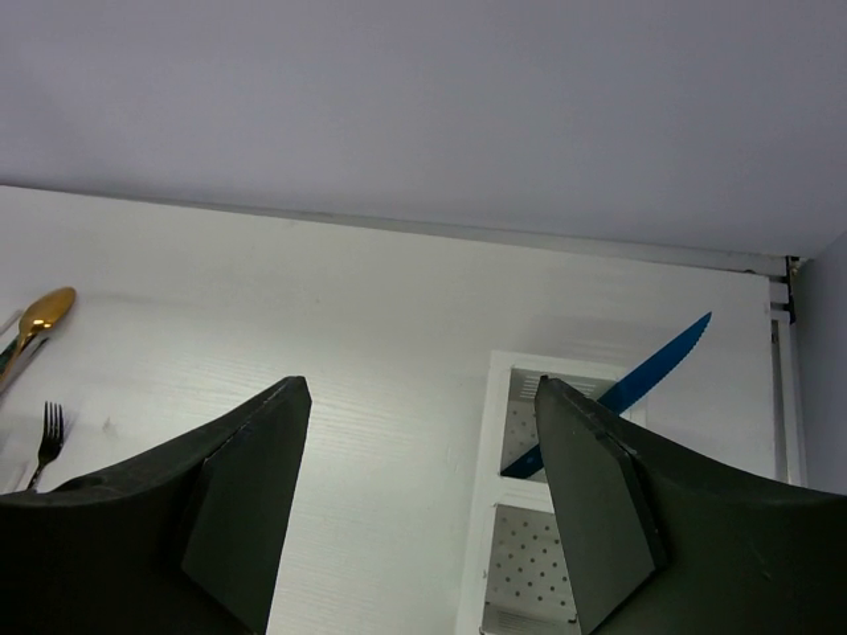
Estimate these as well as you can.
Q1. How far are the gripper fingertips from the white container at [482, 529]?
Options: 10.3 cm | 21.5 cm
A1. 21.5 cm

Q2. Sideways move to line up with the blue knife at [635, 384], please.
Options: 13.9 cm left | 13.9 cm right
A2. 13.9 cm right

Q3. Along the line the hand is pointing, how far ahead of the fingertips does the blue knife at [635, 384] lie?
Options: 5.6 cm | 3.0 cm | 10.5 cm | 19.8 cm
A3. 10.5 cm

